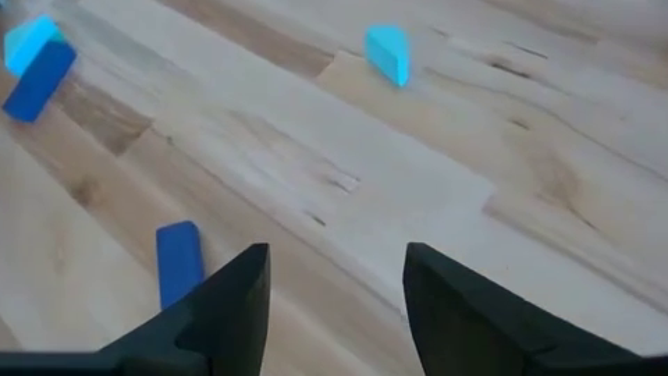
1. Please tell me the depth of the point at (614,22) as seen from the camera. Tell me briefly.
It's roughly 32.0 cm from the lens.
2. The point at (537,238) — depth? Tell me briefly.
It's roughly 26.2 cm from the lens.
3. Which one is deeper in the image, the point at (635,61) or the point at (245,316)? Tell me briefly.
Looks like the point at (635,61).
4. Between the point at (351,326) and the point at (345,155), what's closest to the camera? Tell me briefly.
Pretty sure it's the point at (351,326).
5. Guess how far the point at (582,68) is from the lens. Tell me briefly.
Depth: 30.8 cm.
